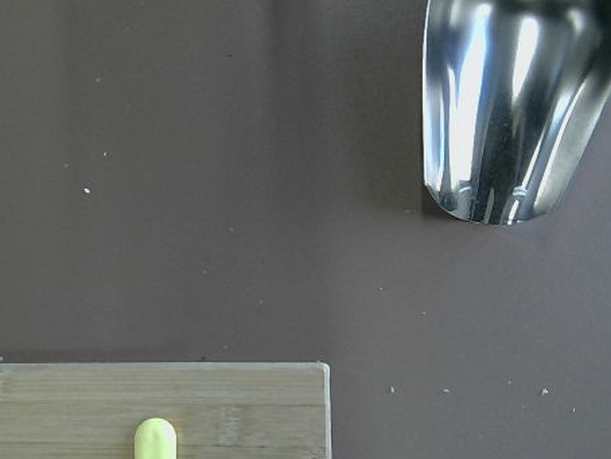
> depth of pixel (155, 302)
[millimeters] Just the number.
356
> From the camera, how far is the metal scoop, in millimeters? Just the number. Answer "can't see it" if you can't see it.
316
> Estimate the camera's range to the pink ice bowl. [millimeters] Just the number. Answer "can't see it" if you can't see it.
can't see it
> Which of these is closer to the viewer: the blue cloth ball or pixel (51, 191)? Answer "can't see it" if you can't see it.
can't see it
